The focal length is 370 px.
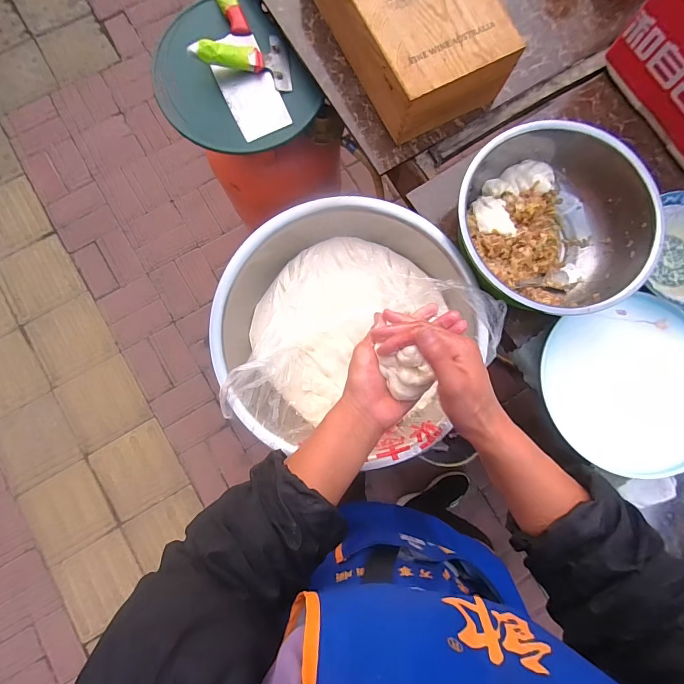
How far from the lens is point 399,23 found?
51.9 centimetres

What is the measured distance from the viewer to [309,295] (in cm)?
57.9

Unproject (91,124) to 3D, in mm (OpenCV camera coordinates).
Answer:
(-980, -853, 1453)

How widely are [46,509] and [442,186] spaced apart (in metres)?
1.48

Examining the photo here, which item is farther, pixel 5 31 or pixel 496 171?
pixel 5 31

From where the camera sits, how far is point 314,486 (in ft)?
1.08

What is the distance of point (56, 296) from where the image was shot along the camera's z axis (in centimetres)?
133.8

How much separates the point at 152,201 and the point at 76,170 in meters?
0.33

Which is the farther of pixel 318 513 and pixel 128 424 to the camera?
pixel 128 424

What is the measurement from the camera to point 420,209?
0.59m

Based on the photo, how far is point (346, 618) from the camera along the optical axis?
24.4 cm

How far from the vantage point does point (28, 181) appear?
1.40m

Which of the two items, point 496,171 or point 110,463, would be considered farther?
point 110,463

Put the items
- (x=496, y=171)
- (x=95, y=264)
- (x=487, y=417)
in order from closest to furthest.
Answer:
(x=487, y=417), (x=496, y=171), (x=95, y=264)

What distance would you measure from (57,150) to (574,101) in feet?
5.68

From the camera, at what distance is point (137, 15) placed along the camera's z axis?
5.103 ft

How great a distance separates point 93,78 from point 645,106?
6.122ft

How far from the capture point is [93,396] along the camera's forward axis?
4.134 feet

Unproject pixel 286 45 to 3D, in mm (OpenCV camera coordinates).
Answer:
(-97, -523, 654)

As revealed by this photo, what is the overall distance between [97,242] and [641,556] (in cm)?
165.6

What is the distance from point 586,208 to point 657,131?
0.20m

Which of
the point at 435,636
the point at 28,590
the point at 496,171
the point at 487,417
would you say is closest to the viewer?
the point at 435,636

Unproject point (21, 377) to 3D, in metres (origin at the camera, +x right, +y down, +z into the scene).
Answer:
(-1.090, 0.122, 1.262)
